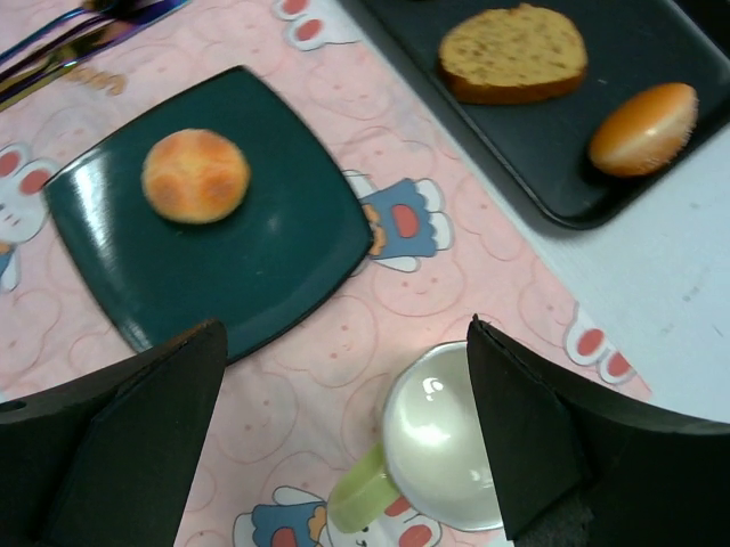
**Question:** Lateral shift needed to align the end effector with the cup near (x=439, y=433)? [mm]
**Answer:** right: 43 millimetres

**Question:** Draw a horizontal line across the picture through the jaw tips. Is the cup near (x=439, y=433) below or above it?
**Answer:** below

